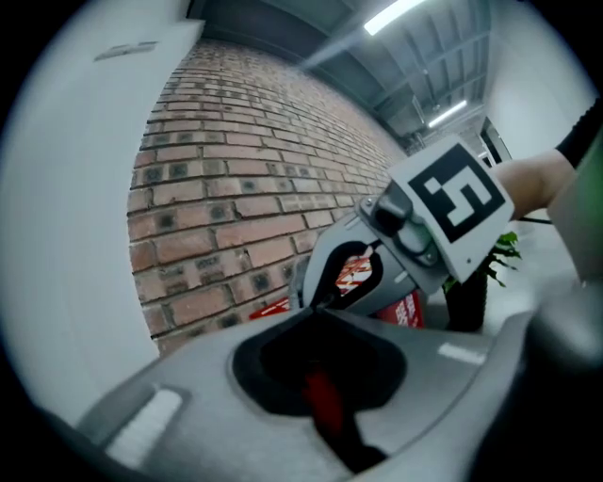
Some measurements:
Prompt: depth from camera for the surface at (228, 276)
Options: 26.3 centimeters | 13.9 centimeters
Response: 26.3 centimeters

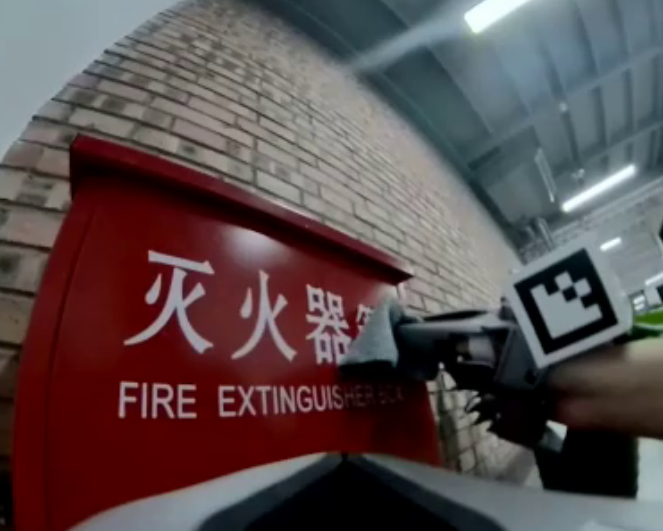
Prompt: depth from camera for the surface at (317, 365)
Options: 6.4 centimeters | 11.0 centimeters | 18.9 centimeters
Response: 18.9 centimeters

